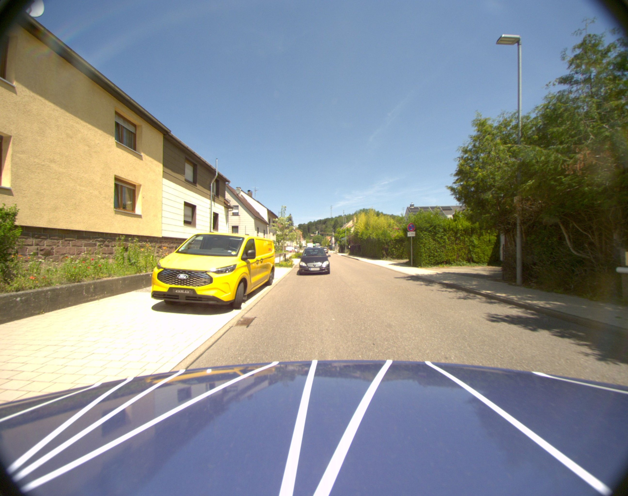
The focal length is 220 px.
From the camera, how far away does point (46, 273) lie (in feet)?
18.1

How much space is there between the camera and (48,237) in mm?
6896

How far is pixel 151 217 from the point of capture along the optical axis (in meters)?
11.0

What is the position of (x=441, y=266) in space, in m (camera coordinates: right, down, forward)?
(8.17, 1.06, 14.25)

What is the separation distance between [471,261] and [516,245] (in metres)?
6.86

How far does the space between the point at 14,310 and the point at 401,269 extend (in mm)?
15614

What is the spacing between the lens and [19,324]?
419 cm

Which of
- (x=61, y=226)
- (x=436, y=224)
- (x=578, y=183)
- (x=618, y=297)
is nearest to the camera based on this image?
(x=618, y=297)

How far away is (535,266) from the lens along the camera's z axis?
6.91m

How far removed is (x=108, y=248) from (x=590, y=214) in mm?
15300

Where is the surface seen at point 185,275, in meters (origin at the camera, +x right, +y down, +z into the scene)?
(-2.78, 0.54, 4.73)

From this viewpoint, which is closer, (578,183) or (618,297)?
(618,297)

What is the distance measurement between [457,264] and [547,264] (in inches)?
316

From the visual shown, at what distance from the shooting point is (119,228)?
9.28 m

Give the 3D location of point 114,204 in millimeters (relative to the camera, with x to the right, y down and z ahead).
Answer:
(-8689, -1975, 9532)

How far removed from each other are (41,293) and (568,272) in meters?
12.9

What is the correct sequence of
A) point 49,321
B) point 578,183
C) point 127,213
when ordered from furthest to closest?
point 127,213
point 578,183
point 49,321

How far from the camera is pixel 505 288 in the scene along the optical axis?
24.5 ft

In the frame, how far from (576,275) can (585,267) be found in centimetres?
29

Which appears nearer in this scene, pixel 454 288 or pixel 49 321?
pixel 49 321

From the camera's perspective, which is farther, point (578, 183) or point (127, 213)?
point (127, 213)

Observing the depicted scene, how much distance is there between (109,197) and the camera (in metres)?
8.79

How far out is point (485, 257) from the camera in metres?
13.9
